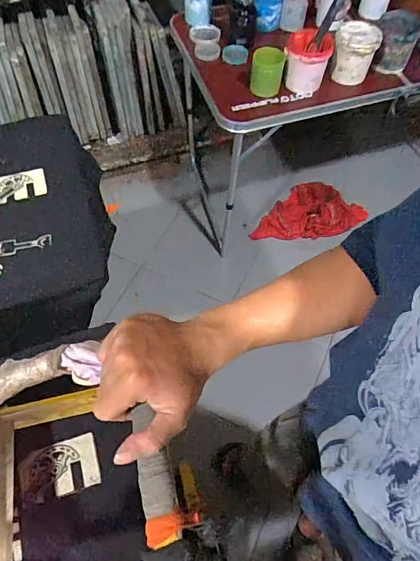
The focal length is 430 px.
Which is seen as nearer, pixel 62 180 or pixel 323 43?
pixel 62 180

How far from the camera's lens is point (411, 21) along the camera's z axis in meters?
1.25

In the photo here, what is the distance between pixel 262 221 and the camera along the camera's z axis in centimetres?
175.8

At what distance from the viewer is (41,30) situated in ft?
4.81

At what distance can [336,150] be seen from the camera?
1850mm

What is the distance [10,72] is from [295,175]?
1.15 m

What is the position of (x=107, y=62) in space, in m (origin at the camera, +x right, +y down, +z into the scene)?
(-0.376, -0.803, 1.592)

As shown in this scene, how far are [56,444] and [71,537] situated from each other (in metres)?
0.11

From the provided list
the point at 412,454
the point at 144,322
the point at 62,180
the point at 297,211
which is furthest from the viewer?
the point at 297,211

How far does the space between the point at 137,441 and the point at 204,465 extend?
3.525 ft

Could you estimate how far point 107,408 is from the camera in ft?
1.18

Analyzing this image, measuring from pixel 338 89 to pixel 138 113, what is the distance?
87.9cm

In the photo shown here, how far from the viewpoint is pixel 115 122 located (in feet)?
6.06

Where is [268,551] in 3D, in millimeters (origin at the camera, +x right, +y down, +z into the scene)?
(170, 782, 1249)

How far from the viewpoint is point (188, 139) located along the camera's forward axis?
1907mm

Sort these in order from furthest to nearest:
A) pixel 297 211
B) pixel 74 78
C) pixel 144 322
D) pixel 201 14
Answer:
pixel 297 211, pixel 74 78, pixel 201 14, pixel 144 322

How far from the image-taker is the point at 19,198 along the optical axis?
0.75m

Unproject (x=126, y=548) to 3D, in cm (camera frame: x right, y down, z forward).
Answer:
(-9.7, 31.1, 50.1)

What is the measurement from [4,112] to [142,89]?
525mm

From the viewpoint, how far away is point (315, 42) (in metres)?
1.17

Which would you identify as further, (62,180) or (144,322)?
(62,180)

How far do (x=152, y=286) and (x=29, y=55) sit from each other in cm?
91.1

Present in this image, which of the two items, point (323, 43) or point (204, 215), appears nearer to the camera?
point (323, 43)
